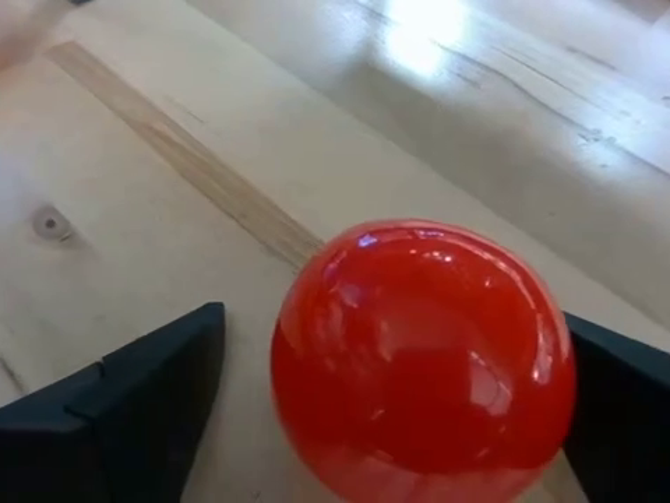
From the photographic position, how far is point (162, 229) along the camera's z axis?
0.123 meters

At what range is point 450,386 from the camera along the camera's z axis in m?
0.070

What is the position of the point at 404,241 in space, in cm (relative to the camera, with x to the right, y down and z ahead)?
(1.2, -0.2, 8.2)

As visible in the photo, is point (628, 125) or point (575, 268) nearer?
point (575, 268)

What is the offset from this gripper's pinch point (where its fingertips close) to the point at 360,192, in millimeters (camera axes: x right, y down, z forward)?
(-4, -35, 25)

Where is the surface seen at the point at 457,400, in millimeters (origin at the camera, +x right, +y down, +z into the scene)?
(19, 23, 69)

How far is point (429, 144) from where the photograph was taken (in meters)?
0.146

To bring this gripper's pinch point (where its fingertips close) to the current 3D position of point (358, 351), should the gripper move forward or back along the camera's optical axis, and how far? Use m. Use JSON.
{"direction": "back", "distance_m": 0.036}

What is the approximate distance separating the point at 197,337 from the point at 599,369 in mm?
73

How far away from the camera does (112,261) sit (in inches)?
4.63

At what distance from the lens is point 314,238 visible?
125 mm

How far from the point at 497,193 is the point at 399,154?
0.105ft

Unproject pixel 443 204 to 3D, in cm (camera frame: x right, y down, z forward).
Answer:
(3.2, -1.4, 13.4)

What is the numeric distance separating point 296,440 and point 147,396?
2.6 cm

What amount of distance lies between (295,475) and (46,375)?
2.36 inches

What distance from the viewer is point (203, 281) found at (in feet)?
0.382

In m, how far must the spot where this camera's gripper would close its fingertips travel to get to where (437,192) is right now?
0.049

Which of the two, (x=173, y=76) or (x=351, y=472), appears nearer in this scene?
(x=351, y=472)

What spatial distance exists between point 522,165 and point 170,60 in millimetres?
124

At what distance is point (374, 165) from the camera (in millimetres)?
140

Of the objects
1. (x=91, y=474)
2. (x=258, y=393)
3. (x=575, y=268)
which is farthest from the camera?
(x=575, y=268)

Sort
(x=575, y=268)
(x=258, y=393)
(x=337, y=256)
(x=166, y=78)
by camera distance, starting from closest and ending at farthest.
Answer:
(x=337, y=256)
(x=258, y=393)
(x=575, y=268)
(x=166, y=78)

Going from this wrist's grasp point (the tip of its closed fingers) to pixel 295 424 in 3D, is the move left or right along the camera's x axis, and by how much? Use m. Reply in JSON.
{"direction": "left", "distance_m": 0.018}

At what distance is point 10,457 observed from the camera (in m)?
0.045

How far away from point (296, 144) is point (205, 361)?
0.249ft

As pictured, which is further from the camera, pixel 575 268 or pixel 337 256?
pixel 575 268

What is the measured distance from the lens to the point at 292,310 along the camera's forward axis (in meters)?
0.082
